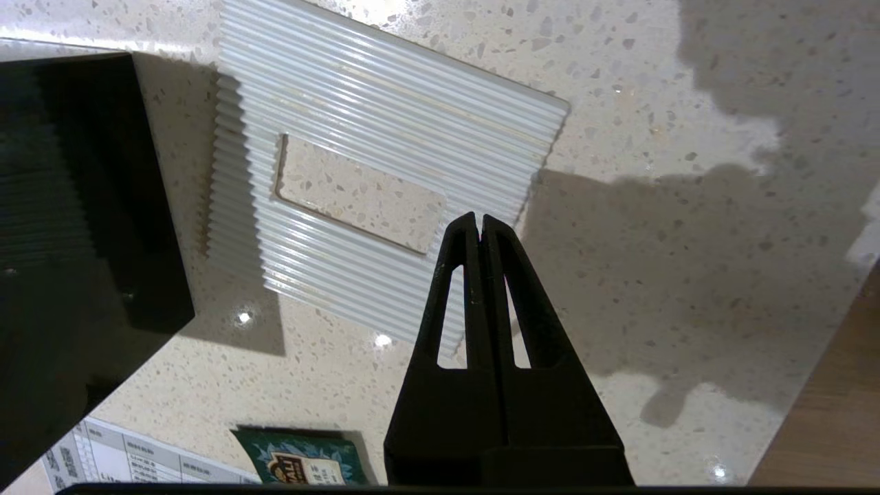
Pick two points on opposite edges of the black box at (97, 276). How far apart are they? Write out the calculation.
Actual span ≈ 13.9 cm
Edge pixels: (97, 54), (97, 405)
Span in the image = 405 − 54 = 351 px
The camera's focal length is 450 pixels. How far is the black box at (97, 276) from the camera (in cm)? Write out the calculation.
Depth = focal length × actual span / span in the image = 450 × 13.9 / 351 = 17.8 cm
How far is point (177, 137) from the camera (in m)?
0.189
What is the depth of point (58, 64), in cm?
15.3
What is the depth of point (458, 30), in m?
0.150
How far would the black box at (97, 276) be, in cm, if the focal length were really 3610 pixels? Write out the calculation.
Depth = focal length × actual span / span in the image = 3610 × 13.9 / 351 = 143.0 cm
